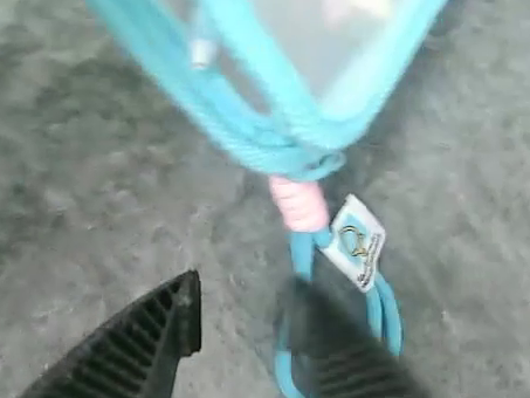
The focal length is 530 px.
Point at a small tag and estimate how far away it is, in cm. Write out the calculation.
Pixel: (358, 234)
Edges: (336, 266), (378, 222)
Span in the image = sqrt((378 - 336)^2 + (266 - 222)^2) = 61 px
True span ≈ 2.5 cm
Distance from the camera = focal length * true span / span in the image = 530 * 2.5 / 61 = 21.7 cm
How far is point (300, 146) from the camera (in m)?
0.146
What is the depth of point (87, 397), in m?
0.090
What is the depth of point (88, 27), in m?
0.200
